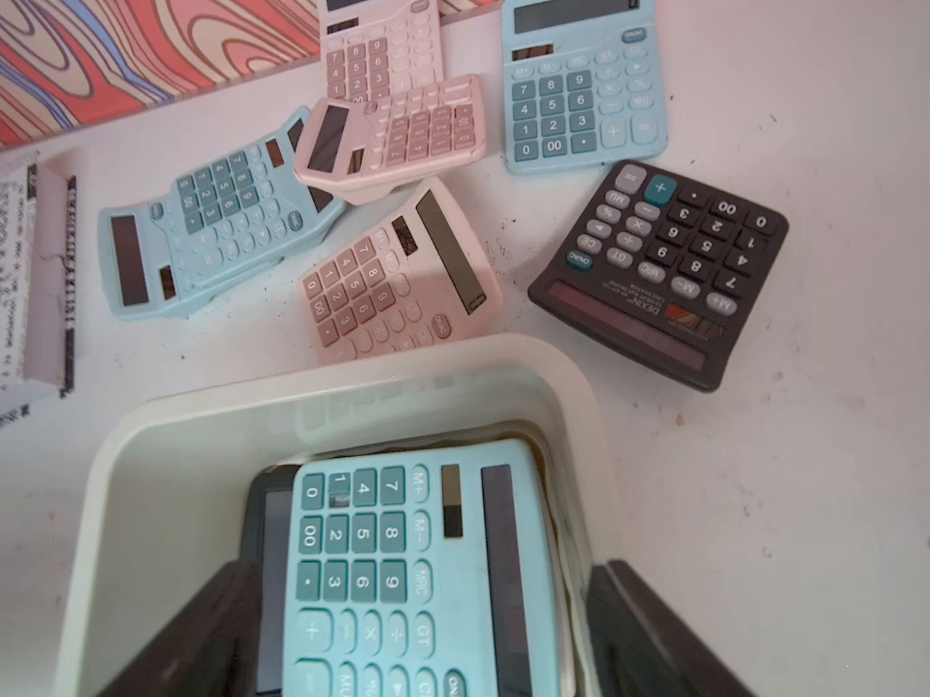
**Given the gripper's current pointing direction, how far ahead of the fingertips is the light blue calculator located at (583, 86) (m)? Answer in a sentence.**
The gripper's remaining advance to be level with the light blue calculator located at (583, 86) is 0.334 meters.

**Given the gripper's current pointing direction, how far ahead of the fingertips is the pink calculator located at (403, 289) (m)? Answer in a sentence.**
The gripper's remaining advance to be level with the pink calculator located at (403, 289) is 0.242 meters.

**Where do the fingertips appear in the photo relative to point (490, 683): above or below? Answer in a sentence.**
In the photo, the fingertips are above point (490, 683).

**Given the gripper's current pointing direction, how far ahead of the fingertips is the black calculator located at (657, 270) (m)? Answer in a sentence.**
The gripper's remaining advance to be level with the black calculator located at (657, 270) is 0.212 meters.

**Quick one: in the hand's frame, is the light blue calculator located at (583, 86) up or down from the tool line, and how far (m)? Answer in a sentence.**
The up/down move of the end effector in its own frame that lines it up with the light blue calculator located at (583, 86) is 0.097 meters up.

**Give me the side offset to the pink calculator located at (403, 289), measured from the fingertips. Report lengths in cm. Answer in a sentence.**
Seen from the wrist camera, the pink calculator located at (403, 289) is offset from the fingertips by 2.4 centimeters left.

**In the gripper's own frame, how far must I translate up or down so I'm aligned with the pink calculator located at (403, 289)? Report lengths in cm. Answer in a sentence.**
The up/down offset of the pink calculator located at (403, 289) from the tool axis, in the gripper's own frame, is 2.8 centimeters down.

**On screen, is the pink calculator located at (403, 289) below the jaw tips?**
No.

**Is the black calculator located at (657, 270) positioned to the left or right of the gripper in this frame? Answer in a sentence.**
With respect to the fingers, the black calculator located at (657, 270) is located on the right.

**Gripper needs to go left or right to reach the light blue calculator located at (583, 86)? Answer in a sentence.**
Relative to my fingers, the light blue calculator located at (583, 86) is on my right.

